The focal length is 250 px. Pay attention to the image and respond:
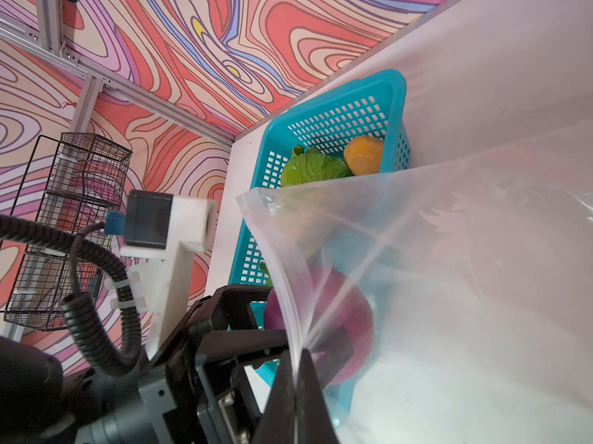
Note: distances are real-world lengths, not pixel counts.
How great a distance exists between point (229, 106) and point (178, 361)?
703 mm

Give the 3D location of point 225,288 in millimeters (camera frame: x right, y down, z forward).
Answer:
(-60, 52, 209)

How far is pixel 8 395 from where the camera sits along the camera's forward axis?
4.32 inches

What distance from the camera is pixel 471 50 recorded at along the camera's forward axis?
0.319 meters

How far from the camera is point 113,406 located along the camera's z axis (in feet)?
0.450

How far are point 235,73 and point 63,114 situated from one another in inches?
16.81

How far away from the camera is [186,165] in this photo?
2.559ft

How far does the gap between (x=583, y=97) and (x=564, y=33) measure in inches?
2.96

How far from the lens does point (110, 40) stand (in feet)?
1.833

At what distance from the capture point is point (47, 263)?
1.738 feet

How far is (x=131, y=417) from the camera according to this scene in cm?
13.5

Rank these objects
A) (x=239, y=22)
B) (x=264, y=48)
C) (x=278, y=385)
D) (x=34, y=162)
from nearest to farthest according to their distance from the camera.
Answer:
(x=278, y=385) < (x=239, y=22) < (x=264, y=48) < (x=34, y=162)

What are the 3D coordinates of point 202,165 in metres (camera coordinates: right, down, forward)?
(-0.309, -0.174, 0.811)

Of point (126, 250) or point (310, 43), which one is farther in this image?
point (310, 43)

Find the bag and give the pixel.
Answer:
[494,269]

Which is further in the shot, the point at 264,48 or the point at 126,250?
the point at 264,48

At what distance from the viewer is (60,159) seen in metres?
0.567

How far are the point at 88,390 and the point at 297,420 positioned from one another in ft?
0.492
